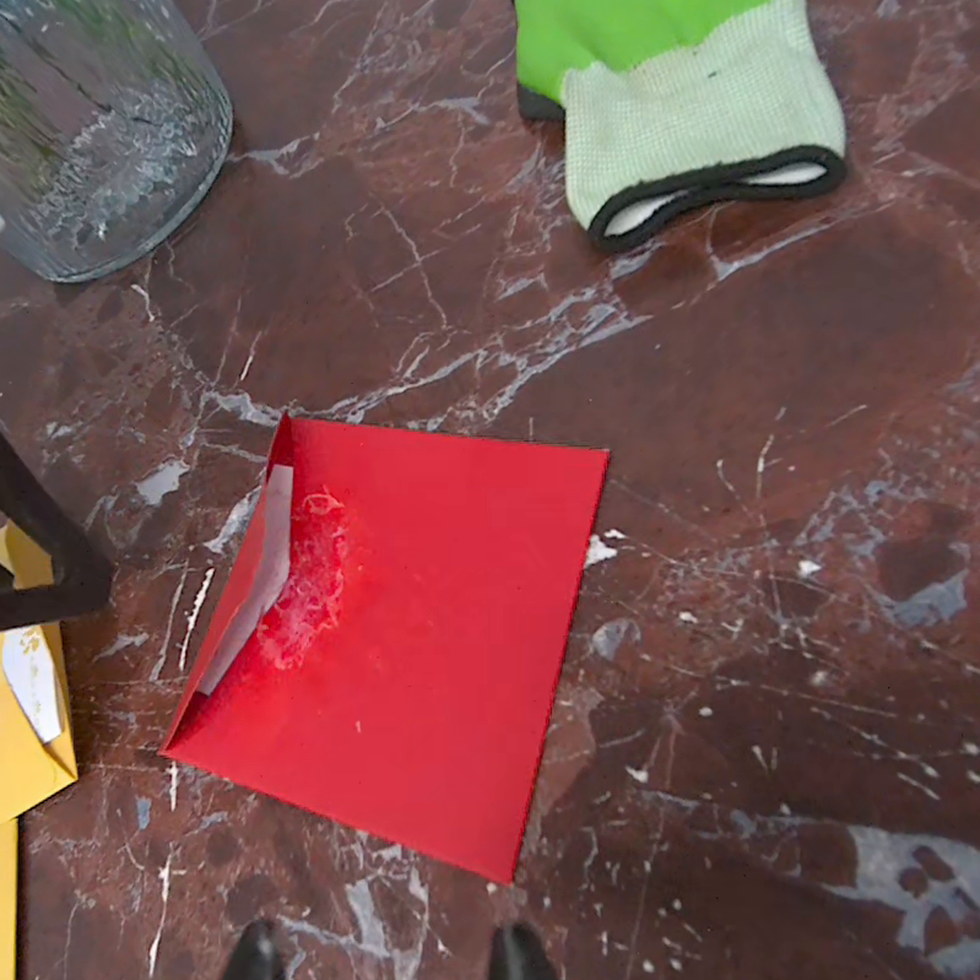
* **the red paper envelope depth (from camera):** 0.23 metres
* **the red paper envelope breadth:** 0.10 metres
